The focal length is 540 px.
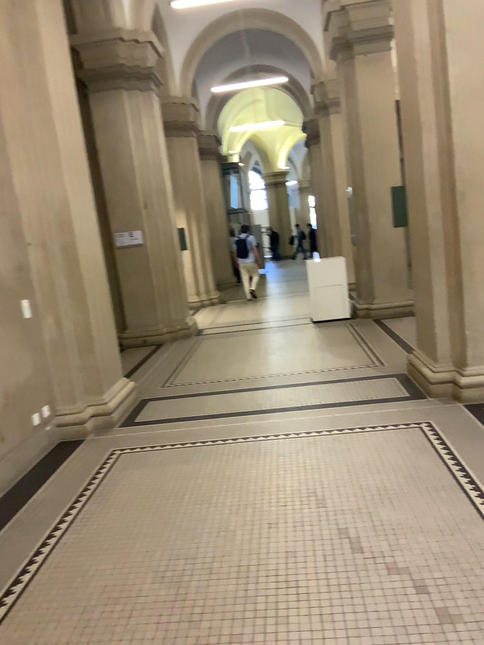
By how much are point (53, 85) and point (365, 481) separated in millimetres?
4003

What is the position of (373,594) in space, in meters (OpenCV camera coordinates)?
(0.55, 1.16, 2.24)

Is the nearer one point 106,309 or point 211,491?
point 211,491

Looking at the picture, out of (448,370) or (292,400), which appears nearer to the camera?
(448,370)

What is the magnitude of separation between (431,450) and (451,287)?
59.2 inches

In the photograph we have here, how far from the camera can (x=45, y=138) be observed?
176 inches

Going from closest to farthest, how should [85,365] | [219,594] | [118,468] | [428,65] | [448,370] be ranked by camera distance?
1. [219,594]
2. [118,468]
3. [428,65]
4. [448,370]
5. [85,365]

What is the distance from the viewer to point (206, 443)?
4.13m

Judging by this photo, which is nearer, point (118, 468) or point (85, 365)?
point (118, 468)

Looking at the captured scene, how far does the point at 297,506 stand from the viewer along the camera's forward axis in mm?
3012

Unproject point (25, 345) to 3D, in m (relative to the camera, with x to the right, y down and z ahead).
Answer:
(-1.66, 0.23, 4.15)

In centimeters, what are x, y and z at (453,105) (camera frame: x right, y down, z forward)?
(161, -158, 407)

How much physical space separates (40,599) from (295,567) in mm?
1178

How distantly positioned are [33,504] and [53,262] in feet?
6.54

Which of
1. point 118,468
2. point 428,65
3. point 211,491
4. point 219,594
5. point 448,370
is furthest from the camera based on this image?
point 448,370

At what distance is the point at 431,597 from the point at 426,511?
66 cm

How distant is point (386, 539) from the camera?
2.60 m

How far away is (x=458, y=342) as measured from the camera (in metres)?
4.42

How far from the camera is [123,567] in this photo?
2.63 metres

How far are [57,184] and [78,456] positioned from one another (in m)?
2.25

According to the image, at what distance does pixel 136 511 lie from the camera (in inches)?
125

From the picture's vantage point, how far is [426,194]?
171 inches

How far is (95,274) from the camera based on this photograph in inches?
189
